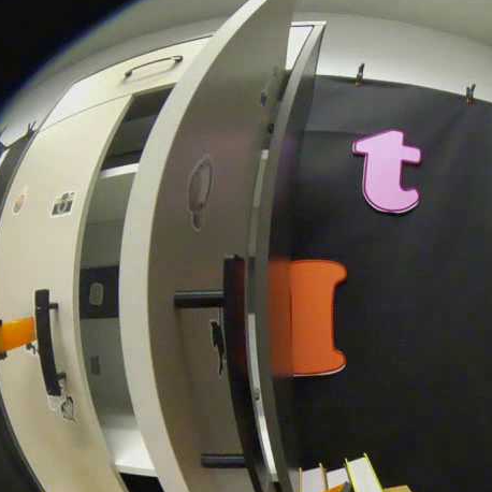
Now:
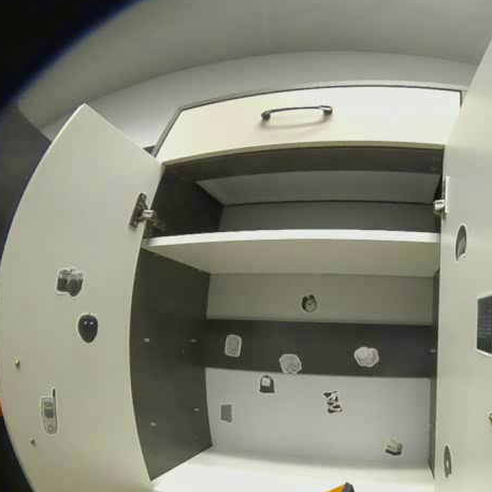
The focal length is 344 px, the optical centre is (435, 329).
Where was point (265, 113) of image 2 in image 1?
[129, 71]
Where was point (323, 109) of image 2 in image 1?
[175, 58]
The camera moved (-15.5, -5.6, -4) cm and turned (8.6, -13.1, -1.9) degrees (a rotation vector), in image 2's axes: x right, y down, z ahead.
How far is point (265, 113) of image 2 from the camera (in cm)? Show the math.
Same point in image 1: (129, 71)
Lens distortion: too large to triangulate
Estimated depth ≈ 43.7 cm
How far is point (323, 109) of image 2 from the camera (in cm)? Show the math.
Same point in image 1: (175, 58)
Lens distortion: too large to triangulate
Estimated depth ≈ 45.6 cm
